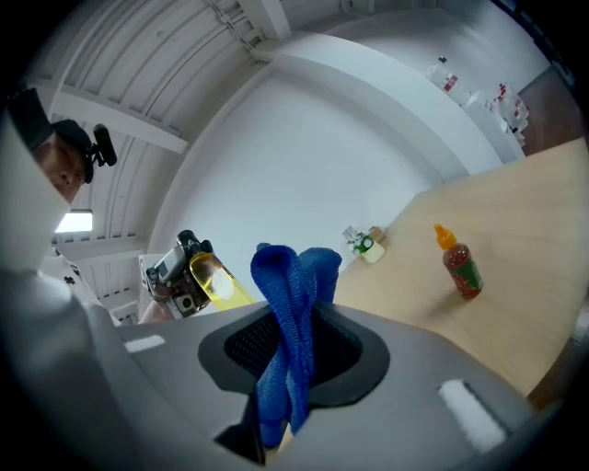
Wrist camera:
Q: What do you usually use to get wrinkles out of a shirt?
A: an iron
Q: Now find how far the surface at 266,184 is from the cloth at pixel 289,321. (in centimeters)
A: 106.8 centimetres
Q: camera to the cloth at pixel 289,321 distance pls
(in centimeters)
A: 8.1 centimetres
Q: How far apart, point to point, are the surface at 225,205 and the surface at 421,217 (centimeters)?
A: 136.2 centimetres
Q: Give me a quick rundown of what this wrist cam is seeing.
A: Fisheye view from a grey gripper with a blue cloth at its jaws, over a light wood surface. A red sauce bottle with an orange cap stands on the right, and a bottle of yellow liquid is on the left next to some camera-like gear. A person in a dark cap is at the far left, with white walls and a ribbed ceiling behind.
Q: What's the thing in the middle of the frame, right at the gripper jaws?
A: a blue cloth
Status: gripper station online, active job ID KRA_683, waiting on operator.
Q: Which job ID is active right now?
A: KRA_683
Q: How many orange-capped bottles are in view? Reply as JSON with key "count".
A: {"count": 1}
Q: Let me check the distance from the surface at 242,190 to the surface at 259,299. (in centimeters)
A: 92.1 centimetres
